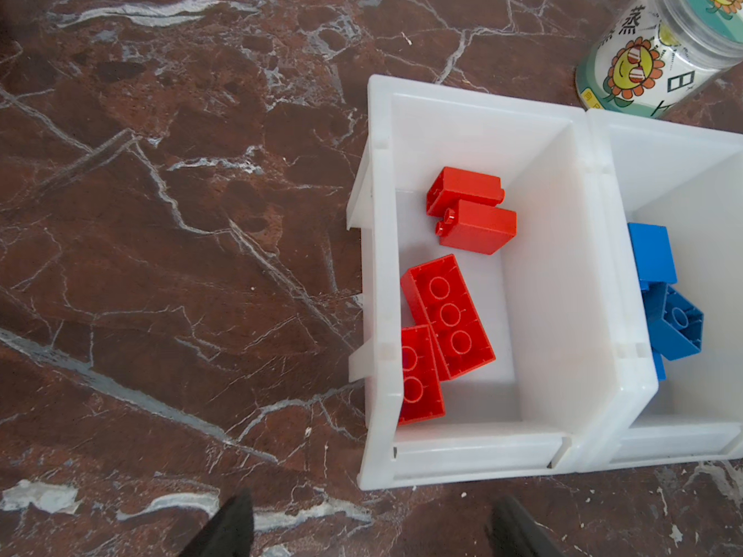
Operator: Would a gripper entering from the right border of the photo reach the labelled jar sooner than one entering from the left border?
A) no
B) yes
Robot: B
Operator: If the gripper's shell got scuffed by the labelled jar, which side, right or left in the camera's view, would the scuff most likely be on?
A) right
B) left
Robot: A
